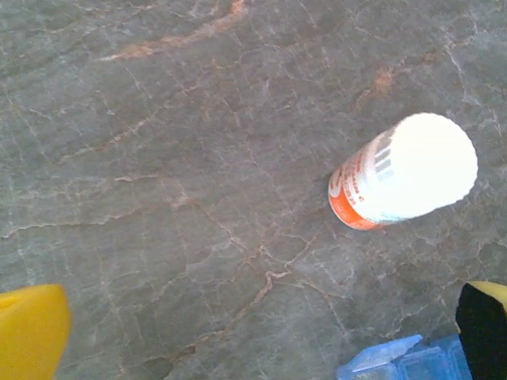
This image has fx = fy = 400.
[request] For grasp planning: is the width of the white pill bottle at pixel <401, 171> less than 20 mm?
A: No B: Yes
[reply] A
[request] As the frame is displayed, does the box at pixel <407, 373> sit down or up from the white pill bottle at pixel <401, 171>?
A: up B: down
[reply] B
